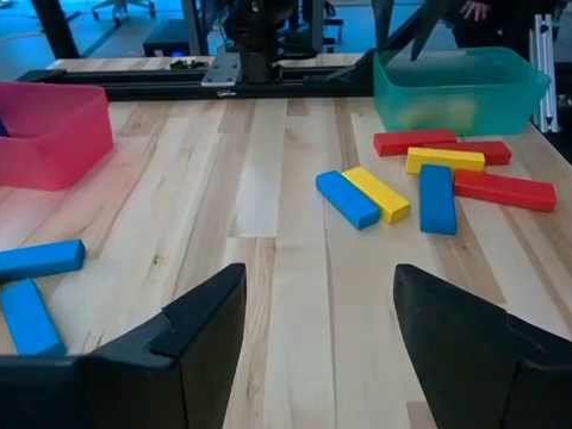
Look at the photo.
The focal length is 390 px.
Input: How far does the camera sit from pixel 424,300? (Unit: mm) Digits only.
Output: 87
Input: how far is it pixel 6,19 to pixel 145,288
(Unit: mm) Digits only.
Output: 4460
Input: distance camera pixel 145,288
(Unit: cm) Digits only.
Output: 30.7
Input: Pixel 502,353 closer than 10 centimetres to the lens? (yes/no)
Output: yes
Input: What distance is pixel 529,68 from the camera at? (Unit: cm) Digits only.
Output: 46.2
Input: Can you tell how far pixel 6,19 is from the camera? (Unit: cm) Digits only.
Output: 353.4
